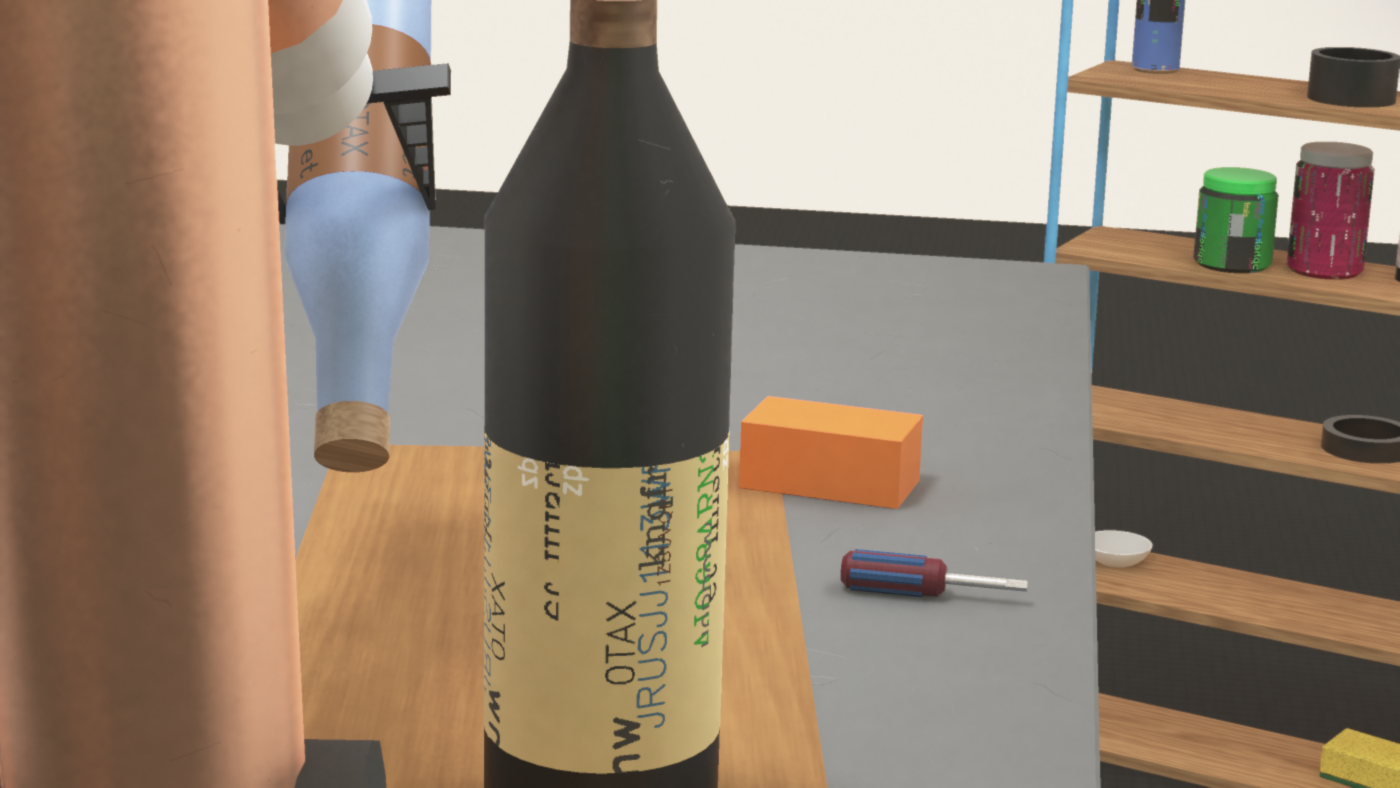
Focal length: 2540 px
Prompt: Along the viewing direction, how far away is the bottle located at x=606, y=431? Report lengths in centimeters.
Response: ~86.8 cm

Prompt: Find the real distance, not the image one, between the block located at x=831, y=452 and the bottle located at x=606, y=431. Report lengths in centimeters.
Response: ~44.5 cm

Prompt: Estimate how far from the lens the screwdriver located at x=910, y=575 is. Report lengths in centimeters.
Response: ~117.7 cm

Prompt: How far away does pixel x=128, y=699 sit from the point where this was shot? Report lengths in centimeters.
Response: ~59.2 cm

Prompt: checking depth order, pixel x=647, y=687 or pixel x=310, y=210 nearer the camera?
Response: pixel x=647, y=687

Prompt: Please identify which of the block located at x=831, y=452 and pixel x=165, y=384 is nearest the camera.
Response: pixel x=165, y=384

Prompt: What distance separates pixel x=616, y=249 from the camera? Report lengths in centimeters.
Response: ~84.9 cm

Prompt: Range to pixel x=355, y=377? Report lengths in centimeters.
Response: ~101.7 cm

